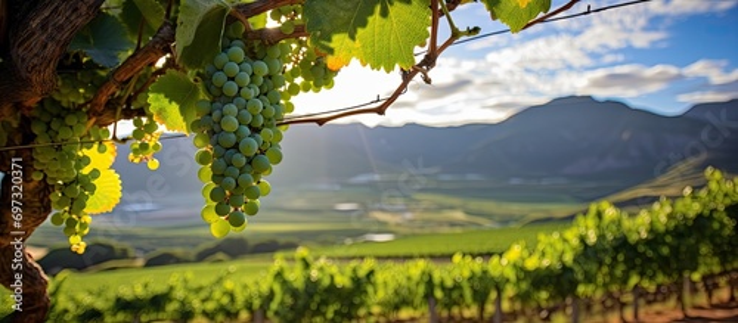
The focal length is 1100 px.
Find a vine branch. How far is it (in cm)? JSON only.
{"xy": [133, 67], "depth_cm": 99.8}
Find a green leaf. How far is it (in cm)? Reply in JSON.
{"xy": [102, 40], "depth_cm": 115.0}
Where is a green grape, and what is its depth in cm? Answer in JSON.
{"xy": [244, 121], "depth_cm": 90.7}
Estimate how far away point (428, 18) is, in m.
0.910
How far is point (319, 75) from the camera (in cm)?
107.6
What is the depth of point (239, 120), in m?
0.907
